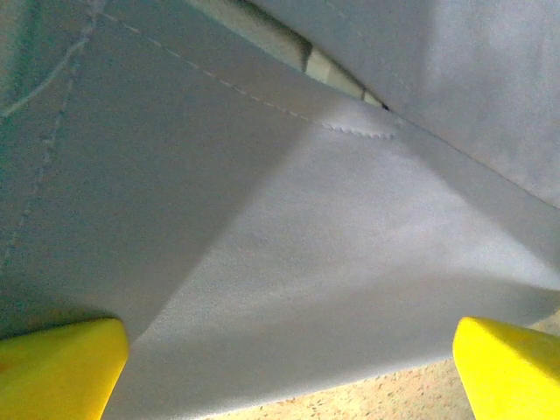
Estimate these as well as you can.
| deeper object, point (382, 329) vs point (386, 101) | point (382, 329) |
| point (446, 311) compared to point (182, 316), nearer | point (182, 316) |
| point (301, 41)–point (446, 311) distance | 17.1 cm |
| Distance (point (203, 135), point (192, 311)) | 5.3 cm |
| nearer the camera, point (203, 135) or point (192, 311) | point (203, 135) |
